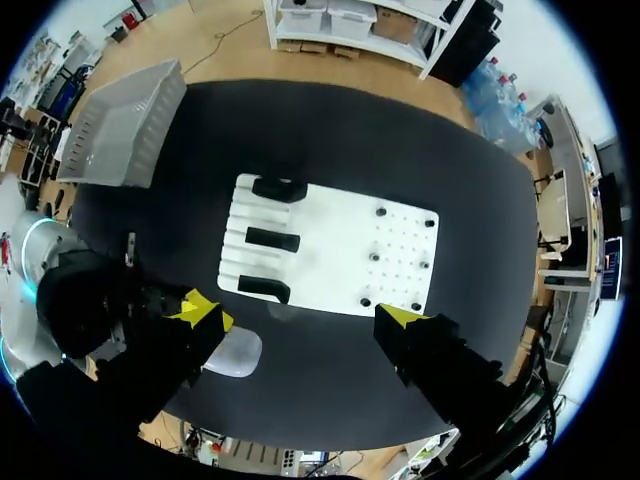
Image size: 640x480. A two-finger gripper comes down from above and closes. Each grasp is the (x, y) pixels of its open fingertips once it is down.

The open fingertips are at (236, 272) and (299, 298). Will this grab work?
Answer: Yes

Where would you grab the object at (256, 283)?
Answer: [[264, 299], [269, 269]]

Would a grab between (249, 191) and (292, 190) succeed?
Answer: No

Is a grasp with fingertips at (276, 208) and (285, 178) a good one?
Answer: Yes

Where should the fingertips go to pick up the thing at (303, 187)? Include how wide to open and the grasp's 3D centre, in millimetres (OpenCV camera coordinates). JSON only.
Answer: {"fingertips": [[276, 210], [284, 175]], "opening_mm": 47, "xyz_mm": [-33, -51, 262]}

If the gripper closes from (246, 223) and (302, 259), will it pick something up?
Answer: Yes

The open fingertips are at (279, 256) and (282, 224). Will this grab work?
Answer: Yes

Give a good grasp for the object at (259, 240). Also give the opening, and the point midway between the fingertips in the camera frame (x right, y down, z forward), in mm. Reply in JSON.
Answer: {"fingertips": [[271, 255], [277, 223]], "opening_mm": 41, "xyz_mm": [-40, 8, 259]}

